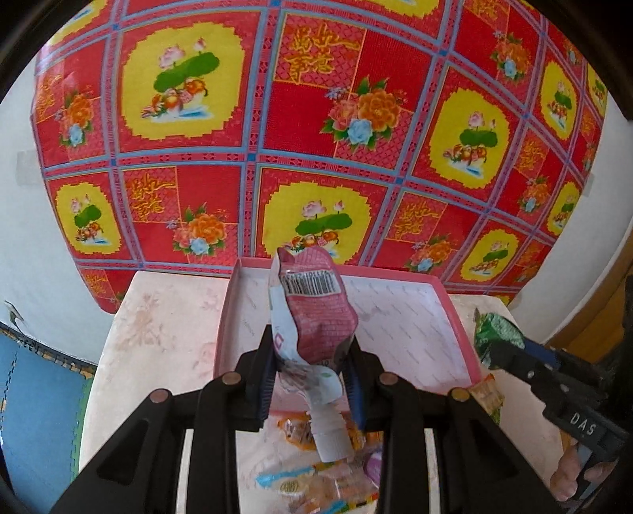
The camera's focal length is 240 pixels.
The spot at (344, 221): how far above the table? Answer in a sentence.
It's 9.3 centimeters up.
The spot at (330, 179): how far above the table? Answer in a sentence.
It's 13.8 centimeters up.
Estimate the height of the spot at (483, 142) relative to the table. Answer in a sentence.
It's 23.0 centimeters up.
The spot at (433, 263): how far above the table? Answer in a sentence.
It's 4.8 centimeters up.
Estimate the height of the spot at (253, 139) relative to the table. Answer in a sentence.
It's 16.8 centimeters up.
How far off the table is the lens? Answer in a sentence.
It's 22.2 centimeters up.
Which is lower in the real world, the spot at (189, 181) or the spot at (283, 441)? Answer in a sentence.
The spot at (283, 441) is lower.
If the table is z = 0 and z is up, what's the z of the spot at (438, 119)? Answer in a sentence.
Its height is 22.8 centimeters.
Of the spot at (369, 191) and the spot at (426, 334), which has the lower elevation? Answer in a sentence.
The spot at (426, 334) is lower.
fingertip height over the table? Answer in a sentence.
I'd estimate 10.9 centimeters.
